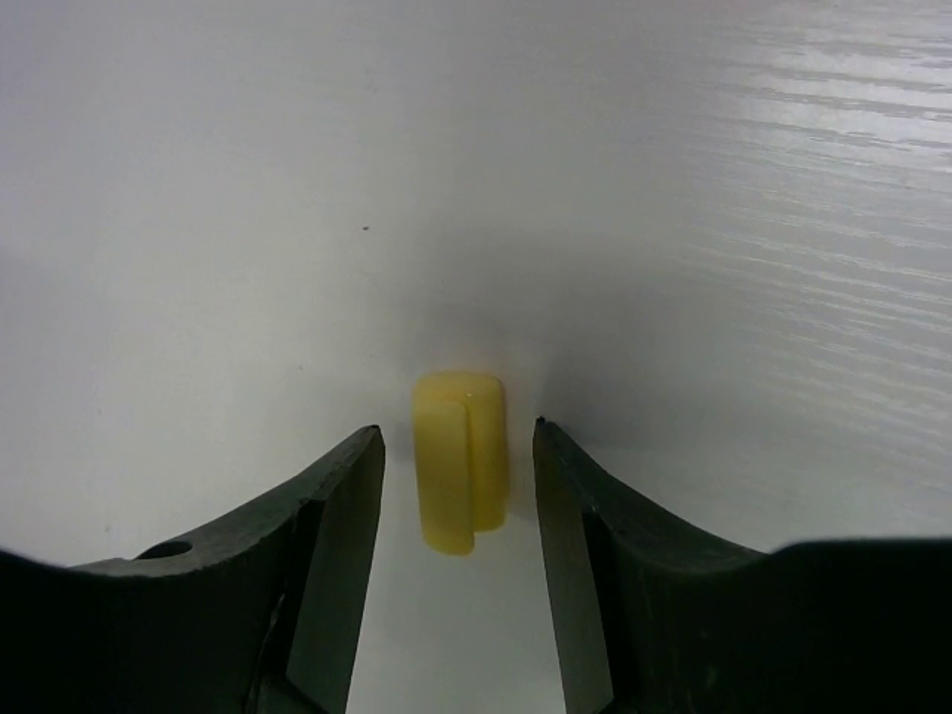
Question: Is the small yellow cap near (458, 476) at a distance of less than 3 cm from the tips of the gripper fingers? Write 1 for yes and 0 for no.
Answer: 1

